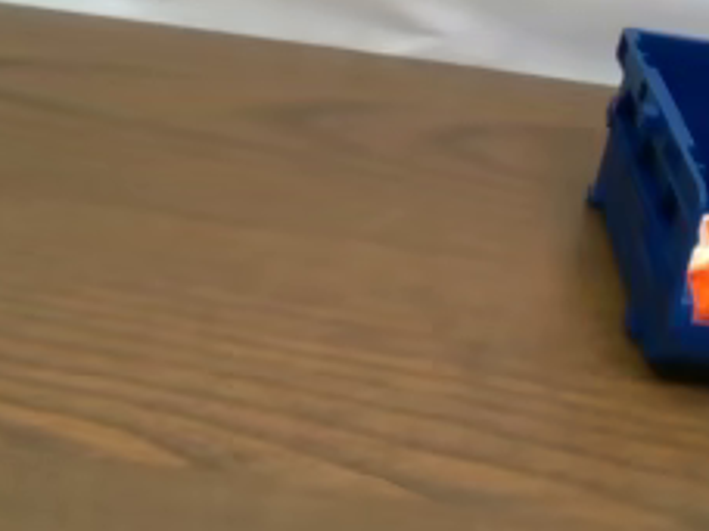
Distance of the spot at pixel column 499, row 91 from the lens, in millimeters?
~589 mm

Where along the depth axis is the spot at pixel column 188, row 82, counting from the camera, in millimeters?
~546 mm

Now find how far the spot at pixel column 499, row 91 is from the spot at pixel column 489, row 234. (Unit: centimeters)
~16 cm

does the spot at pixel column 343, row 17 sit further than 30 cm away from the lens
Yes

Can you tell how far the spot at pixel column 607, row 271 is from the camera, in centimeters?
~45 cm

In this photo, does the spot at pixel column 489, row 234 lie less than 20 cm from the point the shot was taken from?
No

